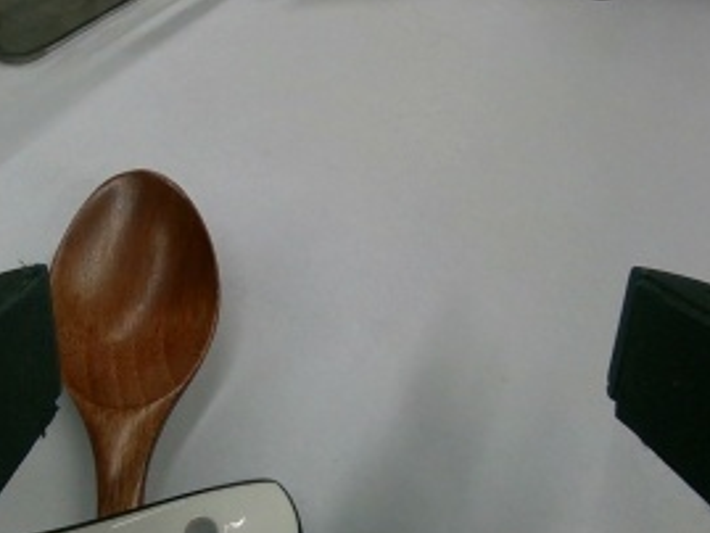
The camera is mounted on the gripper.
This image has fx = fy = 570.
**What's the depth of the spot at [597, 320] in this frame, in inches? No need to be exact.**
About 7 inches

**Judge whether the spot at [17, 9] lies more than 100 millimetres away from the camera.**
Yes

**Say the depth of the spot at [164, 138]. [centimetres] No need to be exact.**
About 19 centimetres

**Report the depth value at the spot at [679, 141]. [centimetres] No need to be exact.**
About 24 centimetres

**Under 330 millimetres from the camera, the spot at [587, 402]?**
Yes

